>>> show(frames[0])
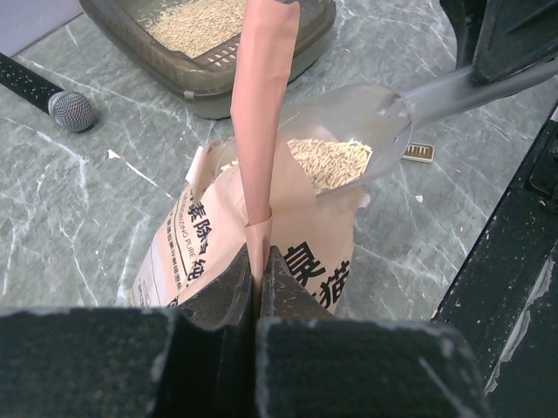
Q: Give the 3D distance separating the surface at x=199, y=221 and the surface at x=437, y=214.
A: 291 mm
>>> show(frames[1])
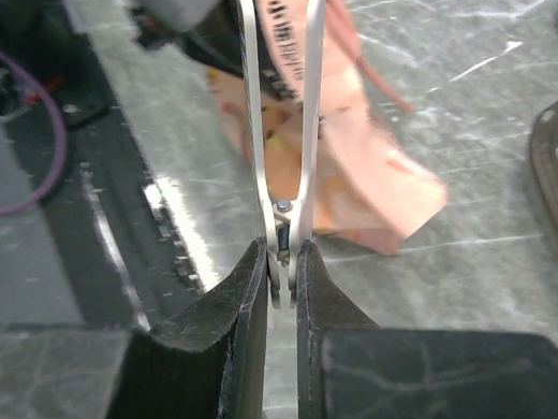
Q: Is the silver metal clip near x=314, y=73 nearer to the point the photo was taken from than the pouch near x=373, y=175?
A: yes
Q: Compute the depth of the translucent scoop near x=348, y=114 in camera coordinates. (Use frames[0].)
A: 210 mm
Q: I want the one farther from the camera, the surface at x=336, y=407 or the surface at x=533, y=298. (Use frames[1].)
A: the surface at x=533, y=298
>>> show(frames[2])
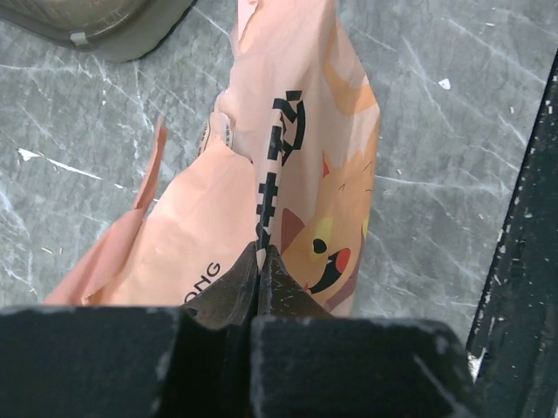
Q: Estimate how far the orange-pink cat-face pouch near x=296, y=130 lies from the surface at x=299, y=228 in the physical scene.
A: 43 mm
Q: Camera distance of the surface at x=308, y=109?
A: 142 mm
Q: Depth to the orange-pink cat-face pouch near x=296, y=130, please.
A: 138 mm
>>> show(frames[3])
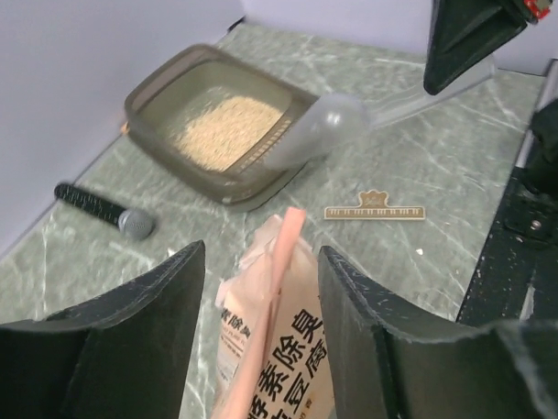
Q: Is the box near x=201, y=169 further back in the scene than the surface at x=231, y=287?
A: yes
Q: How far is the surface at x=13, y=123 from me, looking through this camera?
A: 604 mm
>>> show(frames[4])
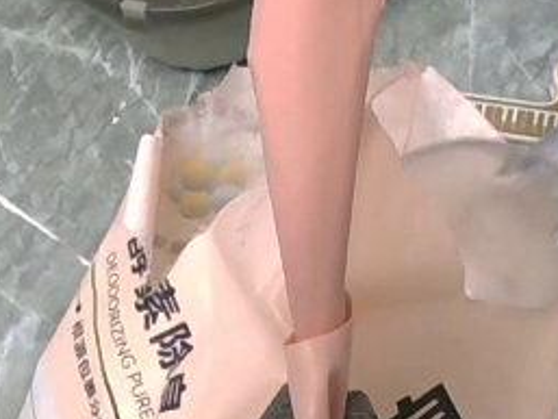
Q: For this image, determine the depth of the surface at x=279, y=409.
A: 128 mm
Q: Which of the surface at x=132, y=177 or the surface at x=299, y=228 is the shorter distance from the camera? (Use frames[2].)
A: the surface at x=299, y=228
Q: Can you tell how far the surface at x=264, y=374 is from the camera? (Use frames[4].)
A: 160 mm
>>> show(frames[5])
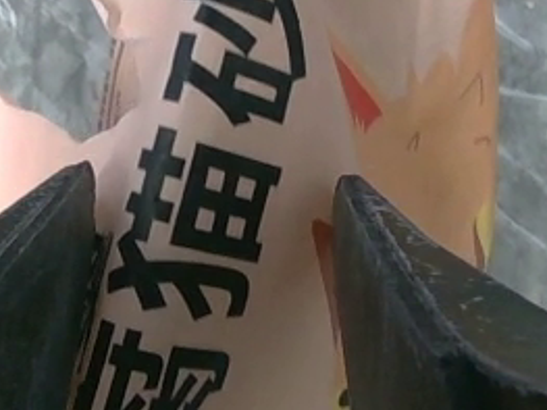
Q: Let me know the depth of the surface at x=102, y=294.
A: 128 mm
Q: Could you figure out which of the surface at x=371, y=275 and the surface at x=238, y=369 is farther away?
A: the surface at x=238, y=369
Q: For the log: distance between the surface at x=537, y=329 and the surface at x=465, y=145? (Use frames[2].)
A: 144 mm
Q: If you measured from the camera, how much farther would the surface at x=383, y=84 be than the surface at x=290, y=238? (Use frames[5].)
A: 31 mm
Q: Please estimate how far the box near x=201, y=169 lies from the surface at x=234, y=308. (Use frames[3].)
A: 298 mm
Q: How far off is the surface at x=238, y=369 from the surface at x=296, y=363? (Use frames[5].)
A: 15 mm
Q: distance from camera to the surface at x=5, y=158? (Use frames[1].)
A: 475 mm
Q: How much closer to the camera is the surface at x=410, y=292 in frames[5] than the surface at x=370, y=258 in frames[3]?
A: 425 mm
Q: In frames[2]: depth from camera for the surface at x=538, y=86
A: 267 mm
